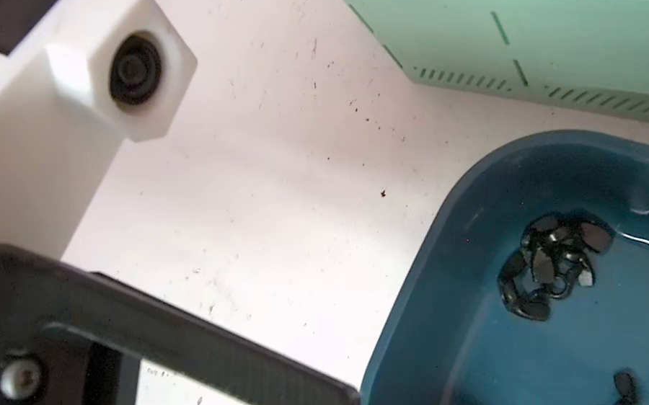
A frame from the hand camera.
[request] the depth at the spot at [481, 55]?
1: 14.4 inches
2: 9.6 inches
3: 21.5 inches
[reply] 2
[request] Checking: how far is the spot at [530, 1] from the spot at [466, 397]?
1: 1.7 inches
2: 2.7 inches
3: 6.9 inches
4: 4.3 inches
[reply] 3
[request] Which is the more faraway one, the spot at [620, 358] or the spot at [241, 181]?
1: the spot at [620, 358]
2: the spot at [241, 181]
[reply] 2
[request] I'd like the distance from the camera to the spot at [306, 210].
1: 23.7 inches
2: 13.4 inches
[reply] 2
